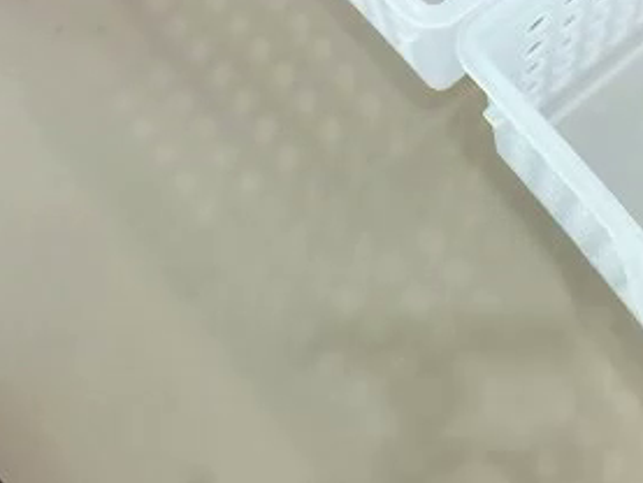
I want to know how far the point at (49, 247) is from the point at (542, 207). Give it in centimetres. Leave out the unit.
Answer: 15.6
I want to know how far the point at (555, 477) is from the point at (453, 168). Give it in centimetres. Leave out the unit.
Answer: 9.6
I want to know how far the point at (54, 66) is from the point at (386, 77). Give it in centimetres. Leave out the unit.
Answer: 11.4
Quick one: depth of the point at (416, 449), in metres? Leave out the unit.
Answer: 0.238
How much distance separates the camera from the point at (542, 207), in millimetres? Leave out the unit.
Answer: 246
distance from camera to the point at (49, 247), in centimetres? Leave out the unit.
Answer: 26.6
